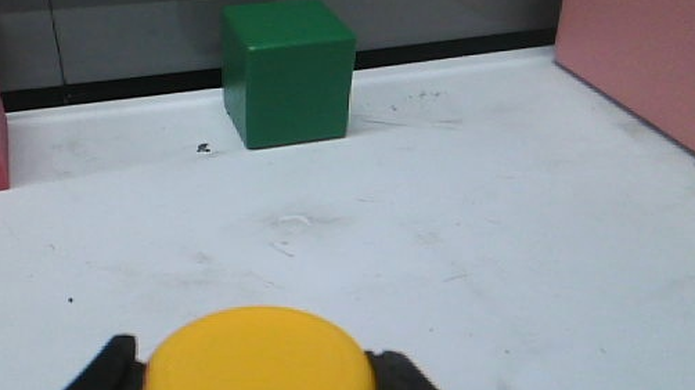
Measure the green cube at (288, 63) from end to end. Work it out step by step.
True size ≈ 6.5 cm
Opposite edges: (287, 2), (291, 143)
Apparent size = √((291 − 287)² + (143 − 2)²) = 141 px
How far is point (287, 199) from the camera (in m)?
0.277
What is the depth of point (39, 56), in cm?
32.9
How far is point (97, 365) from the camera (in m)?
0.107
